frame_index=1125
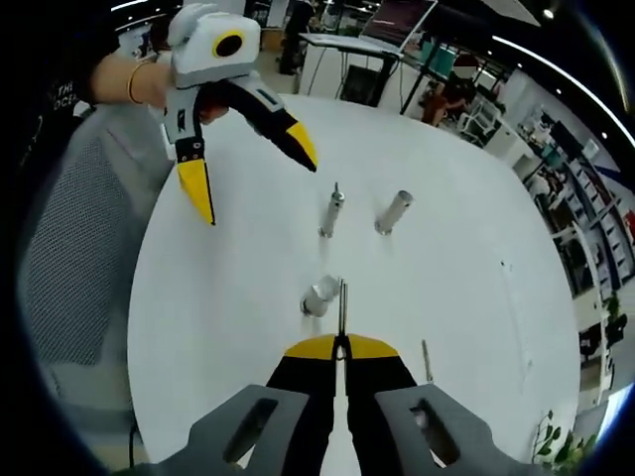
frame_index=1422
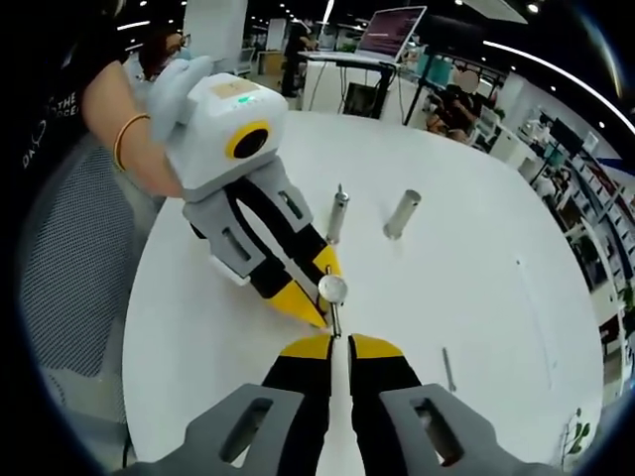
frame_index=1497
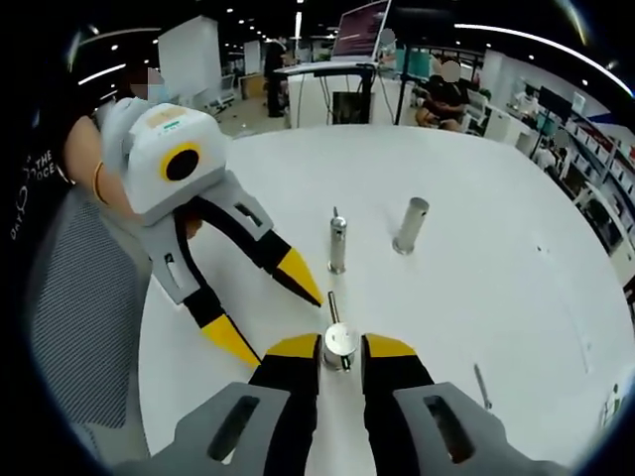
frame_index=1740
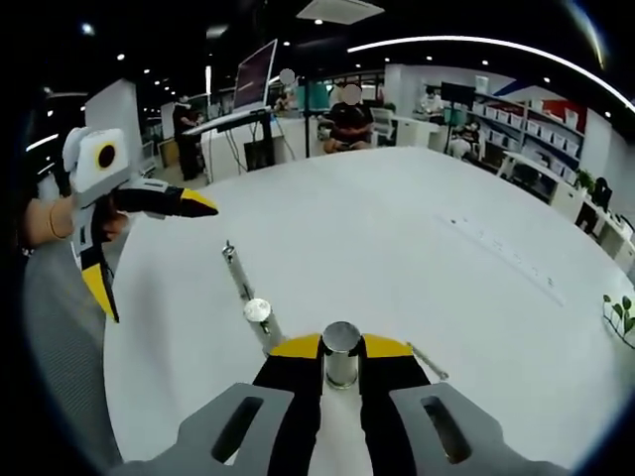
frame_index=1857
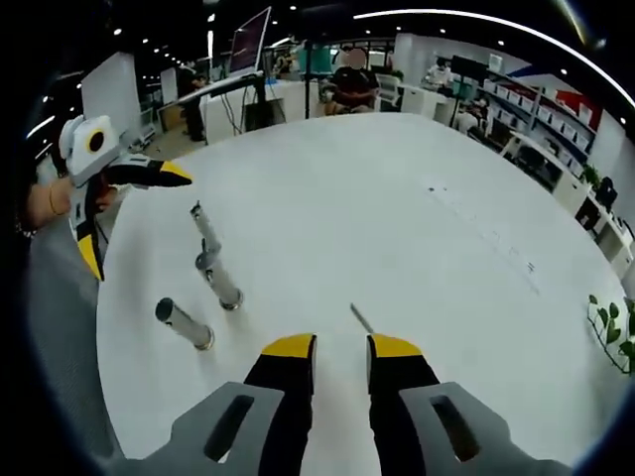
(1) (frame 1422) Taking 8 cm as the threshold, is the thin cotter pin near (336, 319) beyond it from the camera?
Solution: Yes.
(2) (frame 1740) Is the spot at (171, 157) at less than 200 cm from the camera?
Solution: No.
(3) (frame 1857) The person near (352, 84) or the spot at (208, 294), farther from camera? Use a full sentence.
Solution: Of the two, the person near (352, 84) and the spot at (208, 294), the farther is the person near (352, 84).
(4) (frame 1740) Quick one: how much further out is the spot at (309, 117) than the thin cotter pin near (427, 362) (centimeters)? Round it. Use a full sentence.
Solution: With the thin cotter pin near (427, 362) set to zero depth, the spot at (309, 117) sits at 140 cm.
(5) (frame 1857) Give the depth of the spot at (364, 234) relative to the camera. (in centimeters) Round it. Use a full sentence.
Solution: The camera sees the spot at (364, 234) at a depth of 25 cm.
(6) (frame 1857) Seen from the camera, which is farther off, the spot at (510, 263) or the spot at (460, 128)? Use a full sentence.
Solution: Between the spot at (510, 263) and the spot at (460, 128), the object deeper in the scene is the spot at (460, 128).
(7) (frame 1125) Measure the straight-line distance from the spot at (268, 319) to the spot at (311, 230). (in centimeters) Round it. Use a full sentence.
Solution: distance from the spot at (268, 319) to the spot at (311, 230) is roughly 11 cm
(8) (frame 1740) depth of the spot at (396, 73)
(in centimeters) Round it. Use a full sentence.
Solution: The distance between the lens and the spot at (396, 73) is 399 cm.
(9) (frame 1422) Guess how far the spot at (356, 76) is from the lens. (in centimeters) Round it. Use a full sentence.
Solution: The camera sees the spot at (356, 76) at a depth of 147 cm.
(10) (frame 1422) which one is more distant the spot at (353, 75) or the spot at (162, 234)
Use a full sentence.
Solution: In terms of distance to the camera, between the spot at (353, 75) and the spot at (162, 234) the larger belongs to the spot at (353, 75).
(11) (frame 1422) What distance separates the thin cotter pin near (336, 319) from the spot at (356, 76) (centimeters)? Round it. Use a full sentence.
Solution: The distance of the thin cotter pin near (336, 319) from the spot at (356, 76) is about 207 cm.
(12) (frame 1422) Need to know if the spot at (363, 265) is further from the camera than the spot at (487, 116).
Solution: No.
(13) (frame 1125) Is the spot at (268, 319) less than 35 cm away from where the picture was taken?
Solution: Yes.
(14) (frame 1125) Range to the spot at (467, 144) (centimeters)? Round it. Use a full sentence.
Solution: Looking through the camera, the spot at (467, 144) is about 58 cm away.
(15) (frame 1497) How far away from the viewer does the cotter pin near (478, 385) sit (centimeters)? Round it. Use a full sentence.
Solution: The cotter pin near (478, 385) lies at roughly 12 cm from the camera.
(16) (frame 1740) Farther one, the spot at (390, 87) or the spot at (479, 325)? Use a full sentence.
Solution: Between the spot at (390, 87) and the spot at (479, 325), the greater distance from the camera belongs to the spot at (390, 87).
